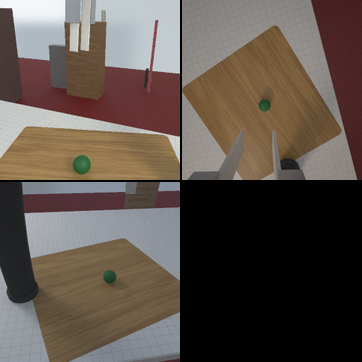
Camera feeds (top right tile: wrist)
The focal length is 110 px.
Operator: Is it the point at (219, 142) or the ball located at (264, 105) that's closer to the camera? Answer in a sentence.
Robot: The nearer to the camera, of the point at (219, 142) and the ball located at (264, 105), is the ball located at (264, 105).
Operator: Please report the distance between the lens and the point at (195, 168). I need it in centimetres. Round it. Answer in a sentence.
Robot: The z-distance from the camera to the point at (195, 168) is 43 centimetres.
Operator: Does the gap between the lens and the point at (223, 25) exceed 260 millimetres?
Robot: Yes
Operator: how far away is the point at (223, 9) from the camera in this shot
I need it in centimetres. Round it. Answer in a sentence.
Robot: In camera coordinates, the point at (223, 9) has a depth of 38 centimetres.
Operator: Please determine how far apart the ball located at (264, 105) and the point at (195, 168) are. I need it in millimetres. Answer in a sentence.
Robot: The distance from the ball located at (264, 105) to the point at (195, 168) is 394 millimetres.
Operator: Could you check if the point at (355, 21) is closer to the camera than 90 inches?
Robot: Yes
